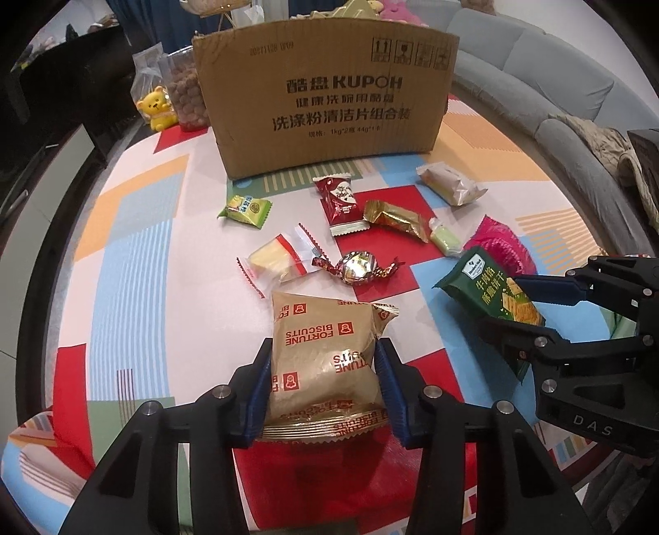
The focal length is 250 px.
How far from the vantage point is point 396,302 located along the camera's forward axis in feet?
0.558

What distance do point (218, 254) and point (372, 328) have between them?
0.475 ft

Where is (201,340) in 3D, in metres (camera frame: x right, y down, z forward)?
(-0.087, 0.042, 0.158)

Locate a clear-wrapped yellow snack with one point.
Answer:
(275,259)

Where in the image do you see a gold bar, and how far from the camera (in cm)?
(396, 218), 18.8 cm

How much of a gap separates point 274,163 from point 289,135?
34 millimetres

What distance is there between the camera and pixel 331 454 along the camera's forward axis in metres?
0.124

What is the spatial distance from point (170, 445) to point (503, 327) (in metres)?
0.157

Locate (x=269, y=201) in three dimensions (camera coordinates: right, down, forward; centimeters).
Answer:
(-5.0, -7.0, 21.4)

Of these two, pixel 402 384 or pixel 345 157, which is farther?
pixel 345 157

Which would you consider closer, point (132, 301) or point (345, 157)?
point (132, 301)

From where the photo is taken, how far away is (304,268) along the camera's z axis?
17.4cm

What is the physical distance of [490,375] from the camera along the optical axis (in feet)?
0.463

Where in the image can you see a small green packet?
[245,208]

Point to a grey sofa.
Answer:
(556, 90)

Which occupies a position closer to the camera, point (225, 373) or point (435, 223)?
point (225, 373)

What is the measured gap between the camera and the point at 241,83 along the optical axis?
143mm

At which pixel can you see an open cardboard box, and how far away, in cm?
(325, 99), 17.5 cm

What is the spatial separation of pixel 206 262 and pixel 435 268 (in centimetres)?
18.1

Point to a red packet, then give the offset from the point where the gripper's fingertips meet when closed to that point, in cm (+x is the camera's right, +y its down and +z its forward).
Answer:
(339, 199), offset (1.0, -9.7, 6.0)

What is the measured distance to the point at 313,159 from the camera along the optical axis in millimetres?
232

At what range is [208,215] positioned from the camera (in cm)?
21.3

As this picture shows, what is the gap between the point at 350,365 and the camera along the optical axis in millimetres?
89
